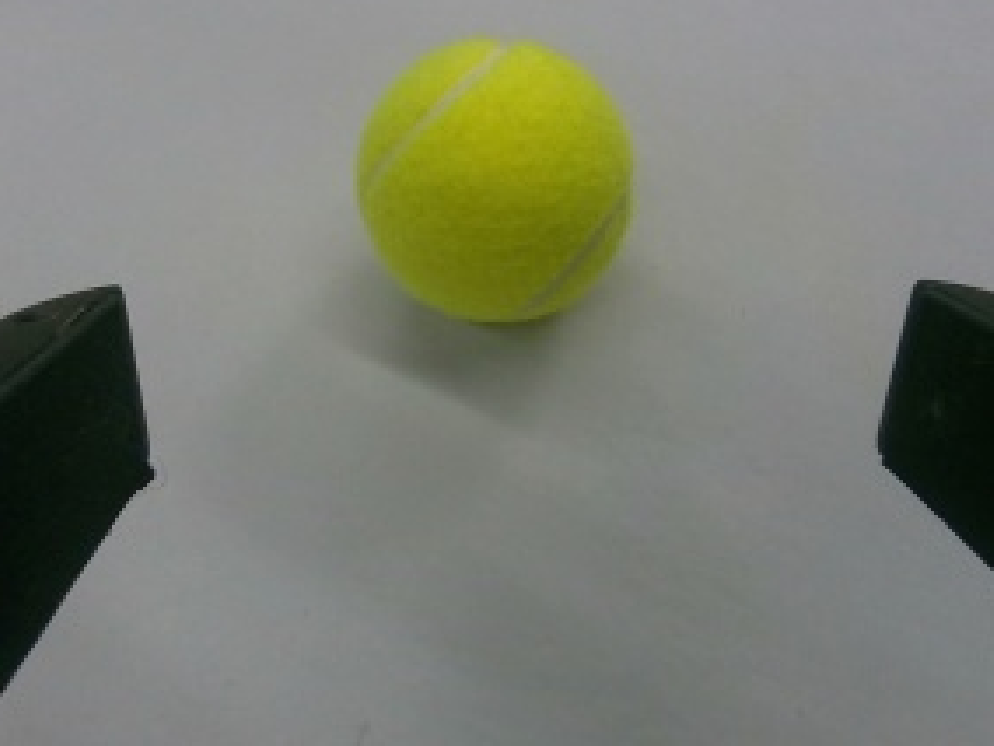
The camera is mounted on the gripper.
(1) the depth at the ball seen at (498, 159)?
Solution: From the lens, the ball seen at (498, 159) is about 15.6 cm away.
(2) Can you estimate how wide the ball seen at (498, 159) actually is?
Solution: The span of the ball seen at (498, 159) from edge to edge is 6.0 cm.
